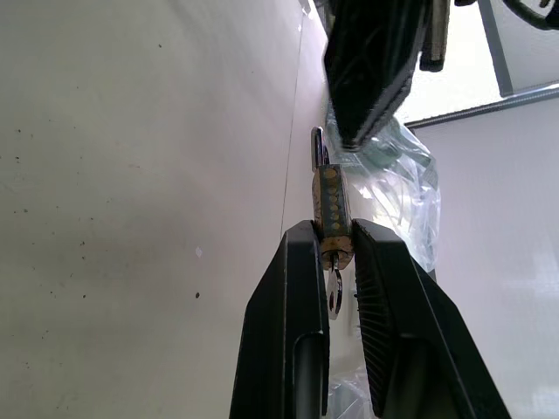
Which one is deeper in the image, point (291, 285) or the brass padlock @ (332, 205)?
brass padlock @ (332, 205)
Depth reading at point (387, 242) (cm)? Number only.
7.7
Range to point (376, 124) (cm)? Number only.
10.2
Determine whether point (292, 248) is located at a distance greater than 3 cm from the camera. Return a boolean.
true
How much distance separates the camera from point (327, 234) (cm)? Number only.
9.3
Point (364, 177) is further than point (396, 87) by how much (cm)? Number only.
38.5
